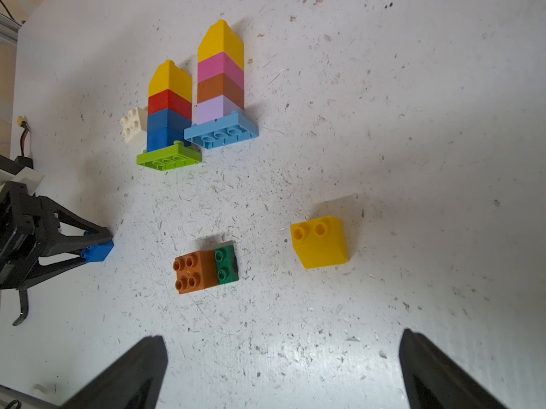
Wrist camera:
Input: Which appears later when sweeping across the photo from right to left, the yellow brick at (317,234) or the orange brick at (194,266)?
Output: the orange brick
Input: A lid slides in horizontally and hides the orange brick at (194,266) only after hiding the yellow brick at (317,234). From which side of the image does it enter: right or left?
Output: right
